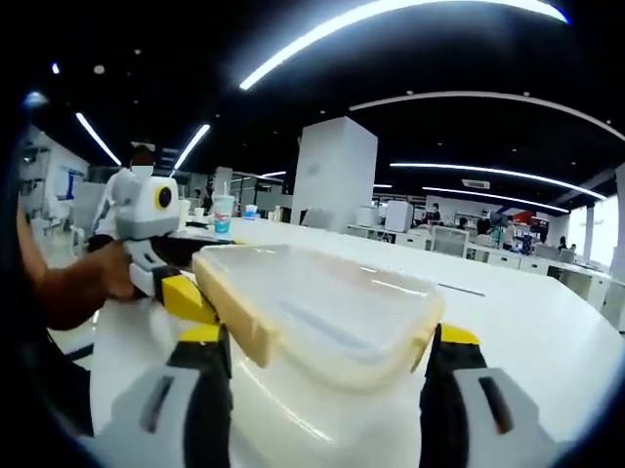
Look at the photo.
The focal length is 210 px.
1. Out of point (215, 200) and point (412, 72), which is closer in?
Point (215, 200)
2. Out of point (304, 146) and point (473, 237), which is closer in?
Point (473, 237)
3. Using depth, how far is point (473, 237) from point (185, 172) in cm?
About 682 centimetres
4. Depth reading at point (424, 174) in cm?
About 502 centimetres
